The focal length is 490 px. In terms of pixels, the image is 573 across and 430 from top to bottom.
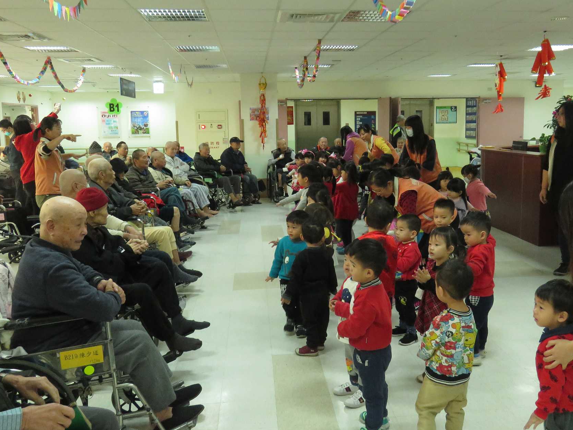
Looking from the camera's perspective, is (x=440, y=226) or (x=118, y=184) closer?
(x=440, y=226)

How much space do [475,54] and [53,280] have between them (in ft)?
30.7

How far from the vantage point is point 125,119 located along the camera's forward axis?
63.4 ft

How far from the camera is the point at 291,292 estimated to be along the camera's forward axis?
11.1ft

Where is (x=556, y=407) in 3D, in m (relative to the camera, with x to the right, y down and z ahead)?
(1.04, 0.74, 1.84)

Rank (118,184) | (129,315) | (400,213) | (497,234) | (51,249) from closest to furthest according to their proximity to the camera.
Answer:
1. (51,249)
2. (129,315)
3. (400,213)
4. (118,184)
5. (497,234)

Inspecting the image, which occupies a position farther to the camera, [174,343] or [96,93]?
[96,93]

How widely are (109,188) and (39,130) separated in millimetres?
956

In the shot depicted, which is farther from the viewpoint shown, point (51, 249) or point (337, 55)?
point (337, 55)

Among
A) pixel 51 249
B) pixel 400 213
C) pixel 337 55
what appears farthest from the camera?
pixel 337 55

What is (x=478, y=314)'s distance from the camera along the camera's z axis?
2957 millimetres

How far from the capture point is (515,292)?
177 inches

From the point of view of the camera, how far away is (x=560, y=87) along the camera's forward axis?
16.9 metres

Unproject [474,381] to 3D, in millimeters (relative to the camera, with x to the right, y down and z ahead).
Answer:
(1154, 1020, 2977)

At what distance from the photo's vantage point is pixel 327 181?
6.67 metres

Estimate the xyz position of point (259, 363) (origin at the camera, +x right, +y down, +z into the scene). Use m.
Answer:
(-0.18, 0.99, 3.37)

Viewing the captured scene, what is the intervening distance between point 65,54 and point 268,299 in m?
7.41

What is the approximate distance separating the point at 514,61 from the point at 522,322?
884 centimetres

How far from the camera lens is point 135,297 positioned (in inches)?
119

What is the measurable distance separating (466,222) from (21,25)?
6358 mm

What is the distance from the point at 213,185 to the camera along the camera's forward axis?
9.51 metres

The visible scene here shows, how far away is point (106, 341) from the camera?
2.33 meters

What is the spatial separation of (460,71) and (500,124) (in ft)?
14.4
